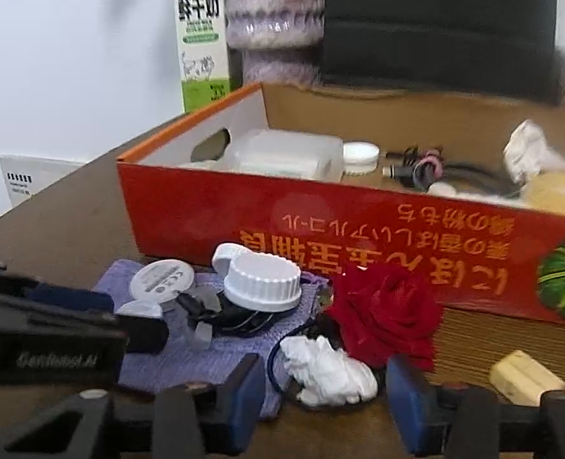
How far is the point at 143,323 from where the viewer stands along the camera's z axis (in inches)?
8.35

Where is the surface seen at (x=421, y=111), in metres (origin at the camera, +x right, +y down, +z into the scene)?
(0.124, -0.108, 0.412)

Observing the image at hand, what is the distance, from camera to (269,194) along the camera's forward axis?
0.252m

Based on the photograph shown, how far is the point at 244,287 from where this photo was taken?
0.236 m

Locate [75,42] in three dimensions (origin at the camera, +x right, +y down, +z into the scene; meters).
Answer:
(-0.406, -0.361, 0.813)

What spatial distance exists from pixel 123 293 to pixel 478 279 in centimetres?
20.2

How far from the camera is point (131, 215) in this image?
11.88 inches

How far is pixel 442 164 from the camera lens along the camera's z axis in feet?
1.278

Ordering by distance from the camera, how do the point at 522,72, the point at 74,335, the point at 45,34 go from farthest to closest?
the point at 45,34
the point at 522,72
the point at 74,335

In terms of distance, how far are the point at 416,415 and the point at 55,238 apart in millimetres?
342

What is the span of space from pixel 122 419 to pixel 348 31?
1.580 feet

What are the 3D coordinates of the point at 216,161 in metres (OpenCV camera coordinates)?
(-0.056, -0.057, 0.396)

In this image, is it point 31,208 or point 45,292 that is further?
point 31,208

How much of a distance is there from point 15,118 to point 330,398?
3.646 ft

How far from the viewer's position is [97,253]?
0.329 meters

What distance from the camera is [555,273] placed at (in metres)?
0.211

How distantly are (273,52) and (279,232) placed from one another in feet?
1.114

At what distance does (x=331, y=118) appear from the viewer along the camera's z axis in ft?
1.476

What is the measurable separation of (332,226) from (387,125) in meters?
0.219

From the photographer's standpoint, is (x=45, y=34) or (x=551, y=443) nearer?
(x=551, y=443)

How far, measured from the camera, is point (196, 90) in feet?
2.027

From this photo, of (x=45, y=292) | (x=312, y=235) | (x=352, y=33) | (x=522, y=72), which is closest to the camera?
(x=45, y=292)

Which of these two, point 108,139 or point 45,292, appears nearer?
point 45,292
